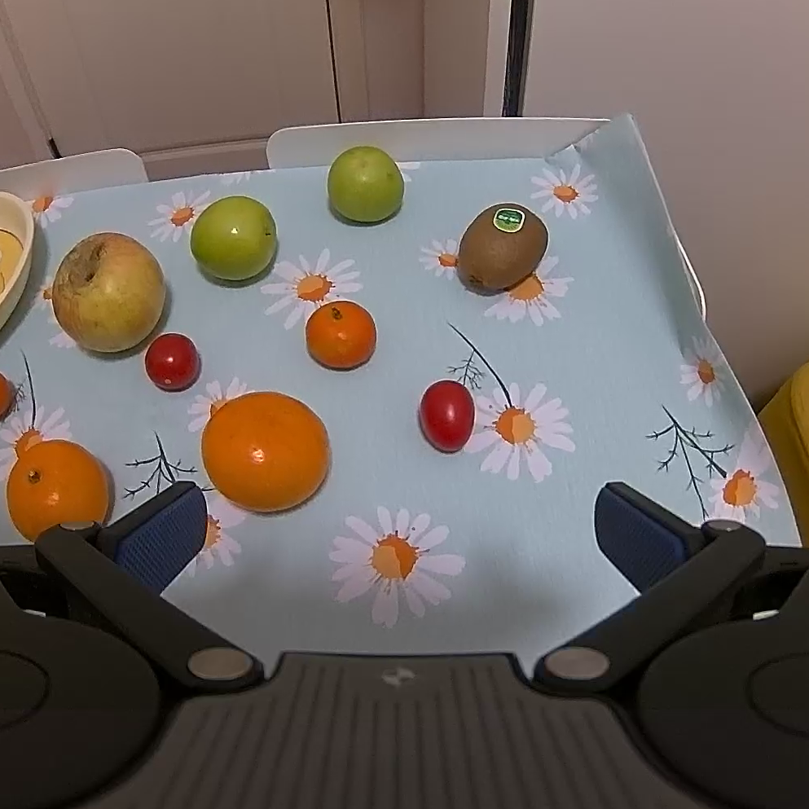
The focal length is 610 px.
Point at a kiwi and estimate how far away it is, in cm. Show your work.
Pixel: (502, 248)
Opposite edges: (466, 229), (534, 270)
Size in pixels = √((534 - 466)² + (270 - 229)²) = 79 px
Physical size ≈ 4.9 cm
Depth = focal length × physical size / size in pixels = 610 × 4.9 / 79 = 37.8 cm
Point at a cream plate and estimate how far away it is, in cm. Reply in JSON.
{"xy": [16, 226], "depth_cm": 41.7}
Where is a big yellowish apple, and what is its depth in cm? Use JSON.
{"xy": [108, 292], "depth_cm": 31.9}
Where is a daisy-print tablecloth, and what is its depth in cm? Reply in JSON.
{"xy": [591, 461], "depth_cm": 30.8}
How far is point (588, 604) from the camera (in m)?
0.261
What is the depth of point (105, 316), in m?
0.320
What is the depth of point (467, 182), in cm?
44.6
